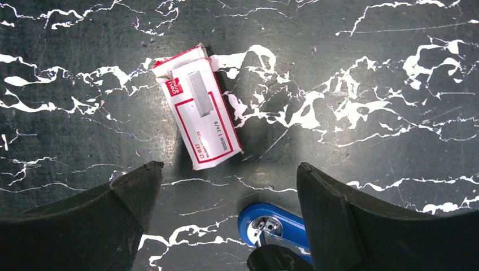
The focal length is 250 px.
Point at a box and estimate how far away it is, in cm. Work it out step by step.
Position in the image: (185, 75)
Opposite edges: (177, 55), (221, 162)
Size in the image = sqrt((221 - 177)**2 + (162 - 55)**2) = 116 px
Physical size ~ 7.4 cm
Distance from the camera = focal length * physical size / size in the image = 250 * 7.4 / 116 = 15.9 cm
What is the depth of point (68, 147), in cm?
18.2
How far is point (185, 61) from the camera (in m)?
0.154
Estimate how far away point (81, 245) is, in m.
0.074
